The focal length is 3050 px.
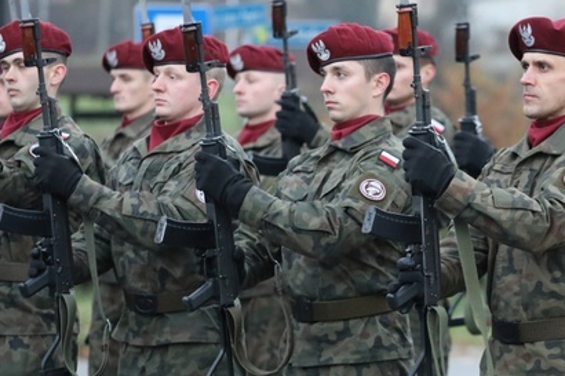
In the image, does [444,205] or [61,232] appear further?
[61,232]

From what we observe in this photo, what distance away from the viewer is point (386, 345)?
462 inches

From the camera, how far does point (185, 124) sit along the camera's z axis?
12.8 m

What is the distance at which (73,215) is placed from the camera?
13.3 m

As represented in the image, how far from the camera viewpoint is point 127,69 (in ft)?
53.9

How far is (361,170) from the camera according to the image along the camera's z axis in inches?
461

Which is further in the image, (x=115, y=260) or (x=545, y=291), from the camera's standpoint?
(x=115, y=260)

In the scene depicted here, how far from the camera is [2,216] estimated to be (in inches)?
486

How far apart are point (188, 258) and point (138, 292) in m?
0.25

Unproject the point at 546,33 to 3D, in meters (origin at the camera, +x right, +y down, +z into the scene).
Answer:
(0.95, -0.55, 10.92)

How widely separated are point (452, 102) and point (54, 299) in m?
59.1

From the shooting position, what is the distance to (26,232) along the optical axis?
1243 centimetres

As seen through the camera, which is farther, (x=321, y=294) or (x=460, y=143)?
(x=460, y=143)

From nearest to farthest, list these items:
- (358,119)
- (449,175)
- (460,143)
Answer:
1. (449,175)
2. (358,119)
3. (460,143)

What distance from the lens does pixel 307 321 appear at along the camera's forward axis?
38.7 feet

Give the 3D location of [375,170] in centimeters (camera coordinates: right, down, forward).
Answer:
(36, -7, 1168)

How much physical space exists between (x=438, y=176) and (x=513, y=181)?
98 centimetres

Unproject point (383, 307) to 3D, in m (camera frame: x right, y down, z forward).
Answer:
(0.39, 0.46, 11.80)

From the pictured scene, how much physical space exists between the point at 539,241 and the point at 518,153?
37.1 inches

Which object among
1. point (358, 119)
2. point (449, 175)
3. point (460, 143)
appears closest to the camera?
point (449, 175)

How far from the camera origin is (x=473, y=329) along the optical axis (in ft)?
43.2

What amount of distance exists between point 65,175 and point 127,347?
92cm

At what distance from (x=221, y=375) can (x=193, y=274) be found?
432mm
